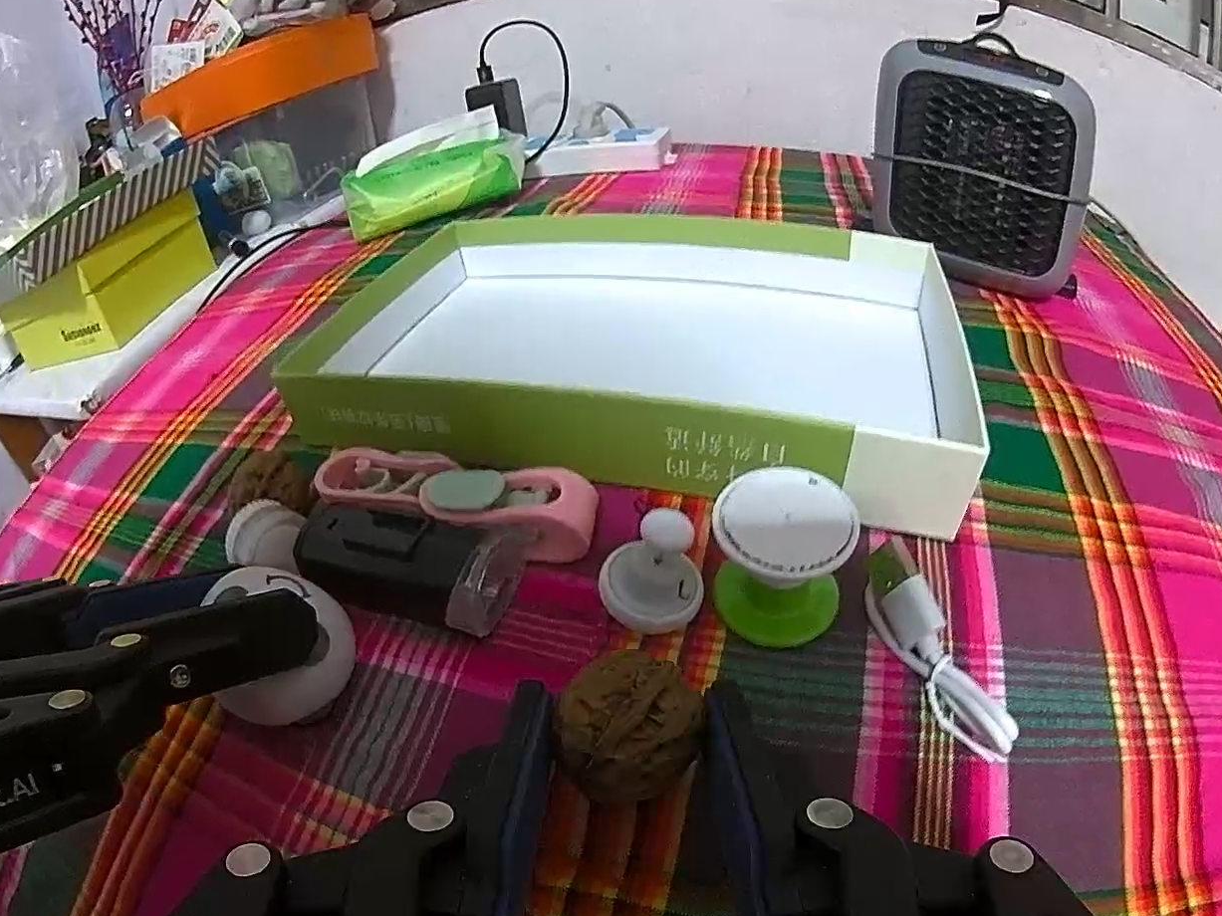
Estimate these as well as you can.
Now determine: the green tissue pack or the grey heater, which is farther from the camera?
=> the green tissue pack
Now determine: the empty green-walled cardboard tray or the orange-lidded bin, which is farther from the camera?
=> the orange-lidded bin
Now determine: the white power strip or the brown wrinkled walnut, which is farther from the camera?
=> the white power strip
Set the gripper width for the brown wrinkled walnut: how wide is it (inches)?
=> 1.1 inches
